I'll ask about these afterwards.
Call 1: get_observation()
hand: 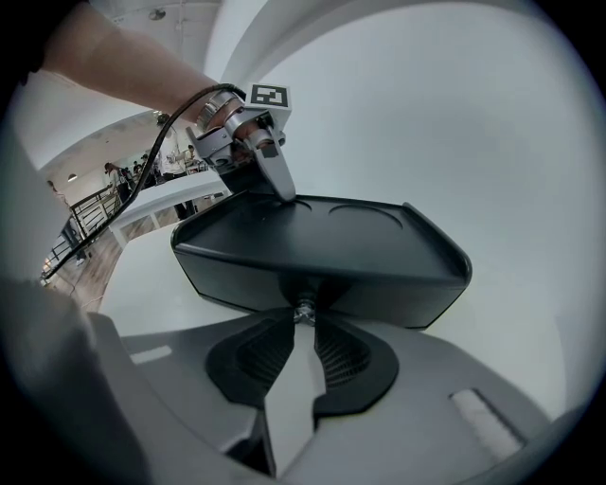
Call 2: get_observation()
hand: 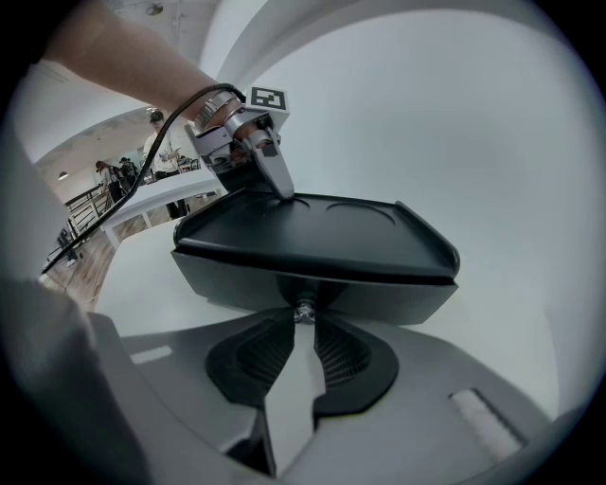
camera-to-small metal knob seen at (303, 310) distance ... 10 centimeters.
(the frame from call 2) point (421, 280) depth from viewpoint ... 10 centimeters.
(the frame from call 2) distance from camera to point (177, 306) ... 13 centimeters.
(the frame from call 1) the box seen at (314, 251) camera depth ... 11 centimeters.
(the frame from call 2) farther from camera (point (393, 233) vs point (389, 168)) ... Point (389, 168).
